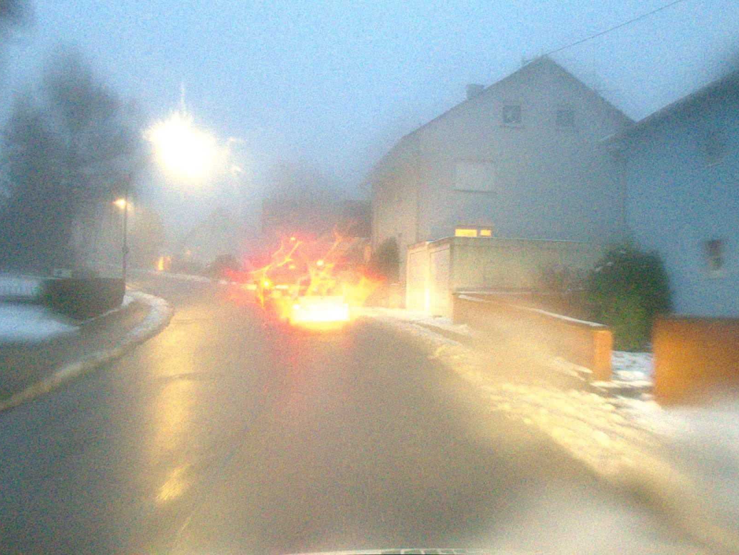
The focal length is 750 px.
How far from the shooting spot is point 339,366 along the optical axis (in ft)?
39.7

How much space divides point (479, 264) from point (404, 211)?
39.9 ft

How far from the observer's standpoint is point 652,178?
22333mm

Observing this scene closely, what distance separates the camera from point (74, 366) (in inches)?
442

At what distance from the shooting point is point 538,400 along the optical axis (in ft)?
28.9

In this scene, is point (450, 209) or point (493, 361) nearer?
point (493, 361)

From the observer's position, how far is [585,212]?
3252cm

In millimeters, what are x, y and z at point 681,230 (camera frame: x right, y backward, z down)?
(8781, -20619, -1268)

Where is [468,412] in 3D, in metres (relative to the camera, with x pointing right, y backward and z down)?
(1.11, -8.29, 1.43)

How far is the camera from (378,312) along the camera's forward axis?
89.0 feet

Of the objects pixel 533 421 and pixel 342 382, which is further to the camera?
pixel 342 382

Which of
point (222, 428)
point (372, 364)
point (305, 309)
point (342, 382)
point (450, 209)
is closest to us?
point (222, 428)

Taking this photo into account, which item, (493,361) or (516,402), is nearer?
(516,402)

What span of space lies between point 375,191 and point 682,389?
36.3m

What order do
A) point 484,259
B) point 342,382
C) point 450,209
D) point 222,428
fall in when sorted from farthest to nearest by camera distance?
point 450,209, point 484,259, point 342,382, point 222,428

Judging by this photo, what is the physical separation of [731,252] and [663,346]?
1130cm

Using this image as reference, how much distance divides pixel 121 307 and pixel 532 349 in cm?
1863

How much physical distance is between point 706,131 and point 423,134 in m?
14.0

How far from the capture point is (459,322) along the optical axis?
788 inches

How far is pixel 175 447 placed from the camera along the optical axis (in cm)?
664

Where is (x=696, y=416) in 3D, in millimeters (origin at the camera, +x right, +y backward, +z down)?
(3572, -8010, 1441)

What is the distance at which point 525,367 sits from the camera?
1131 cm

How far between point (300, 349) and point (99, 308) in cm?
956
